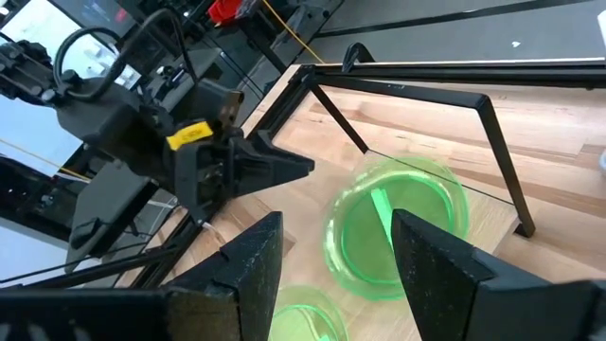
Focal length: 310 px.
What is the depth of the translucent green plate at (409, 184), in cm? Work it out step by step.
Real span ≈ 15.8 cm
Edges: (337, 279), (449, 171)
Apparent span = sqrt((449 - 337)^2 + (279 - 171)^2) = 156 px
Depth = focal length * real span / apparent span = 310 * 15.8 / 156 = 31.4 cm
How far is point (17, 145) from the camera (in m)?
2.396
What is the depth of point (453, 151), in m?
0.388
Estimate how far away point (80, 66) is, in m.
2.590
